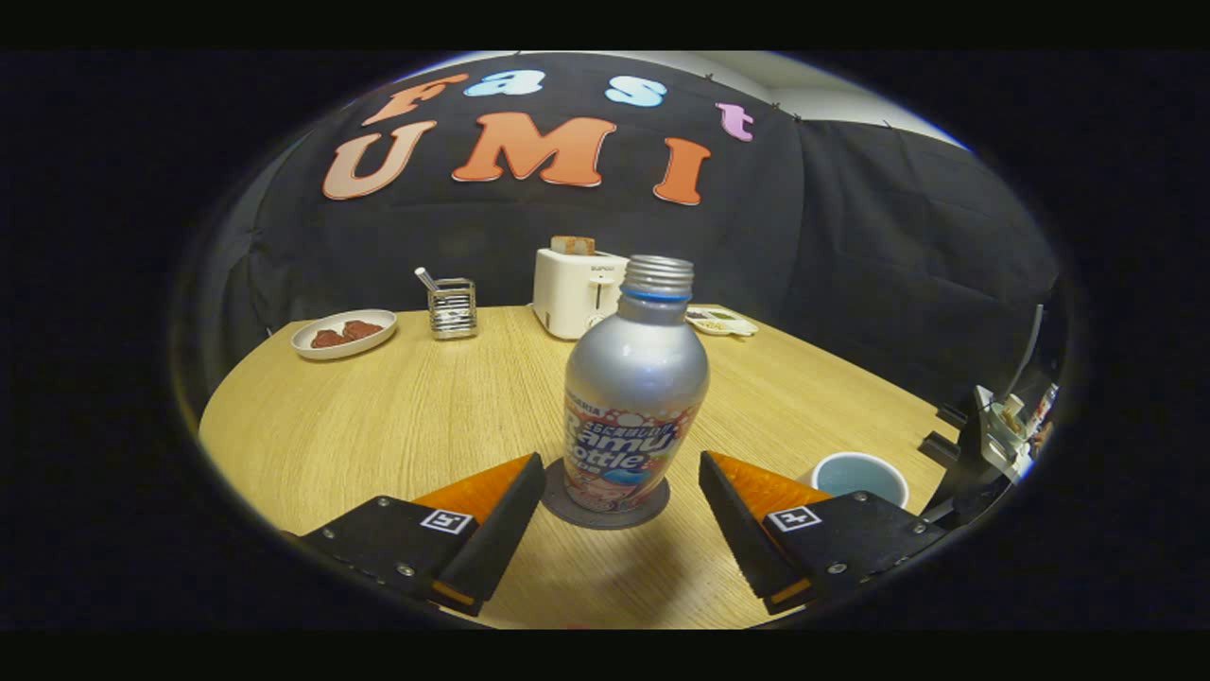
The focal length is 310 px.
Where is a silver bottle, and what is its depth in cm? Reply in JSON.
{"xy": [633, 397], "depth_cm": 11.7}
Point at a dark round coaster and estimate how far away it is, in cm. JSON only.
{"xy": [605, 511], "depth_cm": 16.9}
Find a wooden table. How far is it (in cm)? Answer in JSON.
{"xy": [378, 416], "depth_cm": 22.7}
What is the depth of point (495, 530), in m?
0.084
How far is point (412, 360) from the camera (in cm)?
33.0
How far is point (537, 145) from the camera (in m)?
0.449
